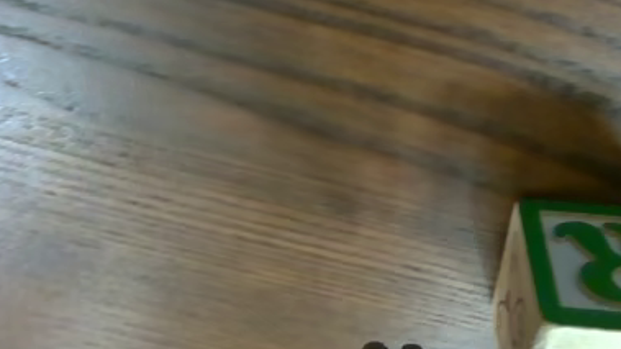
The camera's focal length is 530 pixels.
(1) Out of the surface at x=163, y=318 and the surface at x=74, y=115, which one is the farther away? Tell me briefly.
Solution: Farther: the surface at x=163, y=318
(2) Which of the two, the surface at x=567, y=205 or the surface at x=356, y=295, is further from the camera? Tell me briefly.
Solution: My answer is the surface at x=356, y=295.
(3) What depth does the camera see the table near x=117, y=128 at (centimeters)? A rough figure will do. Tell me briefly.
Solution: 11 centimetres or so.
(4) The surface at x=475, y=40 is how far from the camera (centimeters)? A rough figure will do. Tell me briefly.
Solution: Estimated at 8 centimetres.
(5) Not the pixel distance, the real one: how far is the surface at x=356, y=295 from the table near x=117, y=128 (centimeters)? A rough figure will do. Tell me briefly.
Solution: About 6 centimetres, straight-line.
